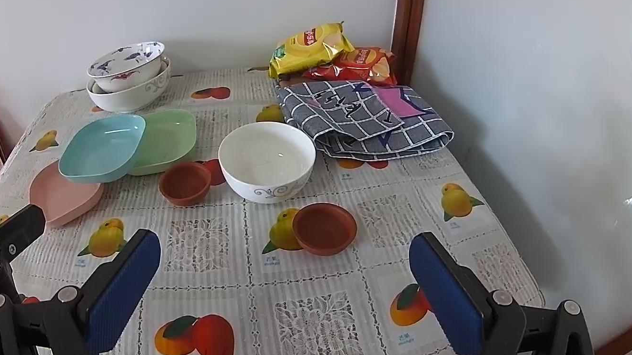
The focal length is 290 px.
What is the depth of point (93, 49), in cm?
60.1
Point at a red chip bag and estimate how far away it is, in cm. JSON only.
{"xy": [370, 64], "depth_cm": 56.8}
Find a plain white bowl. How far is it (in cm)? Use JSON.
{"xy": [264, 158], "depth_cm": 41.4}
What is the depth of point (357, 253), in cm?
32.1
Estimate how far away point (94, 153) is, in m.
0.41
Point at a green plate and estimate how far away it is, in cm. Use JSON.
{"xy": [169, 137], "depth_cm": 48.1}
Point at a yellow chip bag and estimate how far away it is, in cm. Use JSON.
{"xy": [307, 49], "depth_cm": 58.2}
